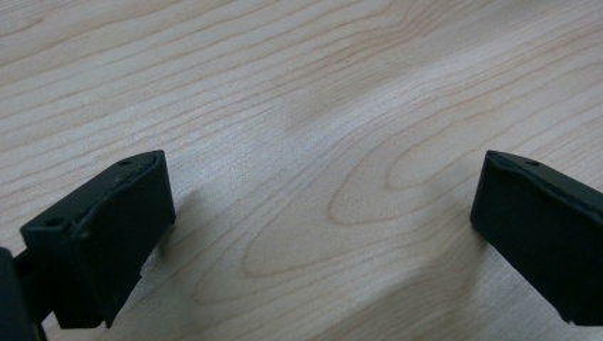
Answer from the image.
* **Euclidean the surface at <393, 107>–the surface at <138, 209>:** 10.1 cm
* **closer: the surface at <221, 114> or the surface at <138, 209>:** The surface at <138, 209>
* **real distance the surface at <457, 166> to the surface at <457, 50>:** 5.8 cm
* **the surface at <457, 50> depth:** 14.0 cm
